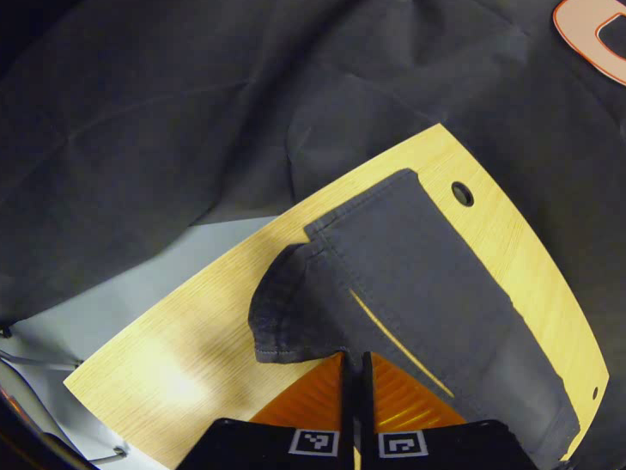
dist the spot at pixel column 240, row 428 to the spot at pixel column 237, row 357 (cm)	19.5
camera-to-spot at pixel column 255, row 210 distance (cm)	106.6
the spot at pixel column 237, row 357 depth (from camera) (cm)	24.2
nearer the camera, the spot at pixel column 519, row 169 or the spot at pixel column 318, row 173	spot at pixel column 519, row 169
the spot at pixel column 233, row 360 z distance from camera (cm)	23.9
farther one between the spot at pixel column 136, row 186 and the spot at pixel column 240, row 428	spot at pixel column 136, row 186
direct distance the spot at pixel column 318, row 173–the spot at pixel column 233, row 360 (cm)	74.7
dist the spot at pixel column 136, row 186 to the spot at pixel column 255, row 210 (cm)	52.1
